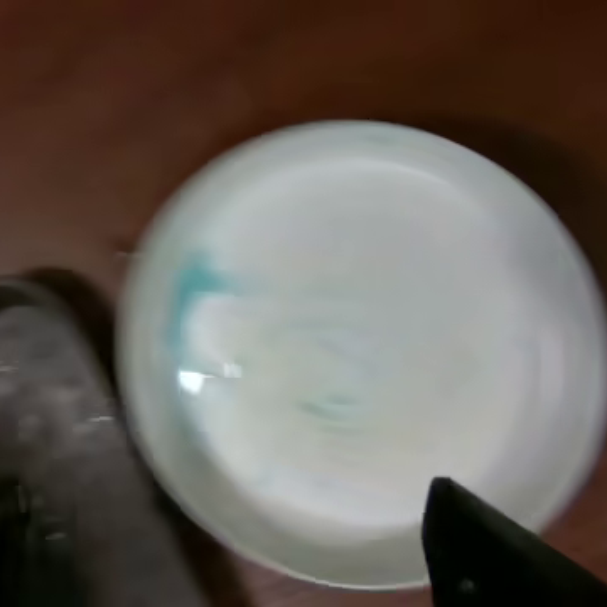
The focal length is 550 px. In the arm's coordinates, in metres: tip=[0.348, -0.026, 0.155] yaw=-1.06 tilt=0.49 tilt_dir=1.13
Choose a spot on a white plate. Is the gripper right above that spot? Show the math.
White plate: pixel (366, 351)
Where the gripper would land: (335, 369)
Error right in the image: about 0.014 m
Error up in the image: about 0.008 m
Image right, in the arm's axes = (cos(yaw), sin(yaw)) = (cos(-1.06), sin(-1.06)) = (0.489, -0.872)
Image up, in the arm's axes = (-sin(yaw), cos(yaw)) = (0.872, 0.489)
Move = error right * image right + error up * image up = 0.014 * (0.489, -0.872) + 0.008 * (0.872, 0.489) = (0.014, -0.008) m
Goal = tip + move = (0.348, -0.026) + (0.014, -0.008) = (0.362, -0.034) m
Distance to move = sqrt(0.014^2 + (-0.008)^2) = 0.016 m
Lined up (within 0.02 m)? 0.016 < 0.02, so yes
